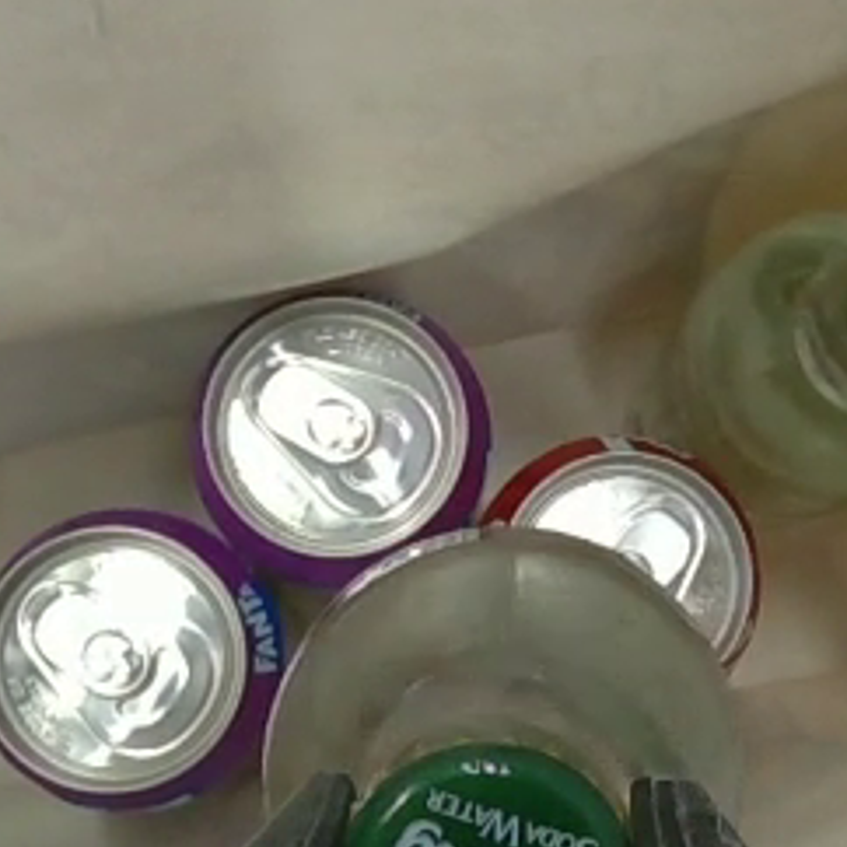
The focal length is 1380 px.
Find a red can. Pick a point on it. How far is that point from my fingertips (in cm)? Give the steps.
Where the fingertips would meet: at (503, 798), depth ≈ 14.9 cm
Red can: at (649, 523), depth ≈ 28.9 cm
Forward = object depth − fingertip depth = 28.9 − 14.9 = 14.0 cm
Right of the fingertips ≈ 2.4 cm
Down from the fingertips ≈ -4.0 cm
Total distance = √(forward² + right² + down²) = √(14.0² + 2.4² + (-4.0)²) = 14.8 cm
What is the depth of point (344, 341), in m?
0.284
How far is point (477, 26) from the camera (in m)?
0.208
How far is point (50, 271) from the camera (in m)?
0.237
